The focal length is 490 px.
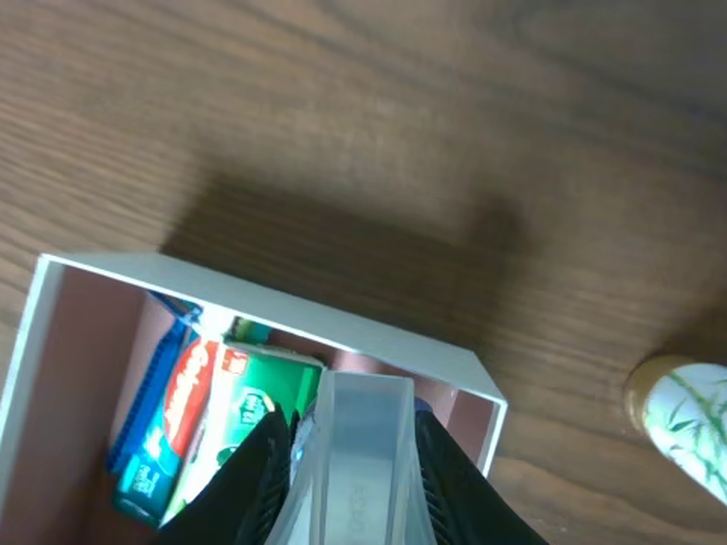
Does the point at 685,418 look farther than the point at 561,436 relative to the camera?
No

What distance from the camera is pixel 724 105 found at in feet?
0.838

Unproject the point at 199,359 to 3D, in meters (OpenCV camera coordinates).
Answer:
(-0.089, 0.047, 0.262)

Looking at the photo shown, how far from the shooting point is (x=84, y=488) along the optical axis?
0.268 m

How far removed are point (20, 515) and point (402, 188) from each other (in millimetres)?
243

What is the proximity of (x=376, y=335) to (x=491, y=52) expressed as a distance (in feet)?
0.537

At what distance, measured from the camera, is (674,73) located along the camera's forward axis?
0.257m

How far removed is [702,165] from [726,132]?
0.067 ft

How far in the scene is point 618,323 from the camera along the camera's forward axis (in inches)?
10.39

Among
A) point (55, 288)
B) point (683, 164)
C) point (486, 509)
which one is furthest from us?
point (683, 164)

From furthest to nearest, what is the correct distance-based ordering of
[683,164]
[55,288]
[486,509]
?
[683,164] → [55,288] → [486,509]

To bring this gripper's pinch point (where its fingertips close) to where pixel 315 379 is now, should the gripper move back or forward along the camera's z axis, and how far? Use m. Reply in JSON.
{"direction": "forward", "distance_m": 0.158}

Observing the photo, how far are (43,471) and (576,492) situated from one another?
27.1cm

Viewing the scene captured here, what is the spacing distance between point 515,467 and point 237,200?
0.215m

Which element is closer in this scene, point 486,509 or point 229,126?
point 486,509

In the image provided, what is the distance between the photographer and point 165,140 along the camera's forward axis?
0.281 meters

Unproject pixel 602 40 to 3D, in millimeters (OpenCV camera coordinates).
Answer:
(125, -122, 260)

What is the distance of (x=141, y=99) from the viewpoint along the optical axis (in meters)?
0.282

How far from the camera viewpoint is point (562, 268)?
0.871 ft

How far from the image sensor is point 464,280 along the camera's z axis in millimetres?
270

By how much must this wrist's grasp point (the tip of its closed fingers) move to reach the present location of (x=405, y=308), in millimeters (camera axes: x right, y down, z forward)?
(26, -15, 178)

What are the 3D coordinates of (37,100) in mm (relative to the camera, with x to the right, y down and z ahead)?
(-197, -104, 287)

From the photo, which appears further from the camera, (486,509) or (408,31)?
(408,31)

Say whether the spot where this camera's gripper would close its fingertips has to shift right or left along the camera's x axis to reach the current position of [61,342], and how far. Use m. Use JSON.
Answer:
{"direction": "left", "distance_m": 0.132}

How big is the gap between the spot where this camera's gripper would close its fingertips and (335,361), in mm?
175

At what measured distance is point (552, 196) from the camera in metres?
0.265

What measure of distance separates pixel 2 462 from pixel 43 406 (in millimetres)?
26
